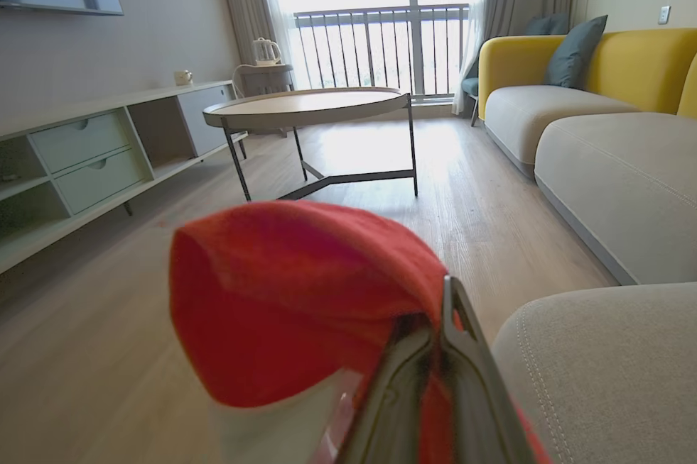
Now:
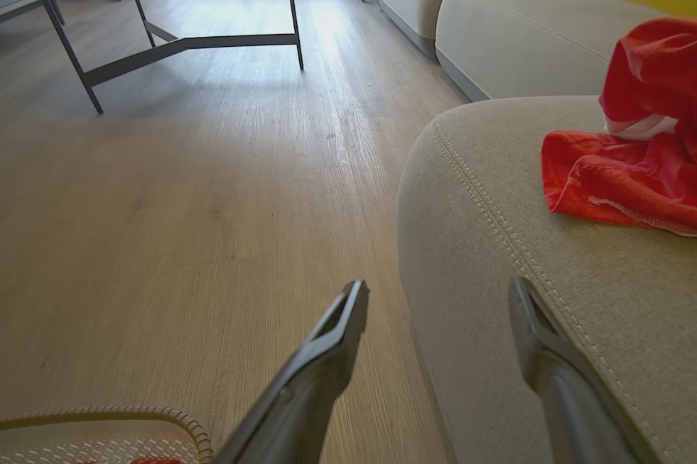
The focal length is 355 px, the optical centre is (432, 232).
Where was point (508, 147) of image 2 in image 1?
[581, 370]
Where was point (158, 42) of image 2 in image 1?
[309, 178]
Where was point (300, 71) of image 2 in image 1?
[414, 197]
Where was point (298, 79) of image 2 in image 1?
[412, 205]
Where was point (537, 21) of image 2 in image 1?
[633, 166]
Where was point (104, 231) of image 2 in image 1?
hidden
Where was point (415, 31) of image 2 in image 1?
[516, 157]
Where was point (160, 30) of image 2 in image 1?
[311, 168]
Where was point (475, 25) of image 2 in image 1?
[572, 159]
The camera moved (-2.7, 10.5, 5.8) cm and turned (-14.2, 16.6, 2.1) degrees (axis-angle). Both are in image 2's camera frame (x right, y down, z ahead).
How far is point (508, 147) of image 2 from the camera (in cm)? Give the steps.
Match in image 1: (581, 370)
Lens distortion: small
With the camera's turn undone = (581, 370) rotated by (14.2, -16.6, -2.1) degrees = (468, 266)
Parallax in y = 266 - 147 = 119 px
Pixels from centre = 266 - 232 = 34 px
Depth = (focal length * move down - pixels from centre * move ahead) / parallax = (355 * 10.5 - 34 * 5.8) / 119 = (3727.5 - 197.2) / 119 = 3530.3 / 119 = 29.7 cm
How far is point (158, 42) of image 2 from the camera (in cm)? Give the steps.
Match in image 1: (309, 178)
Lens distortion: too large to triangulate
Depth by eye ≈ 150.9 cm
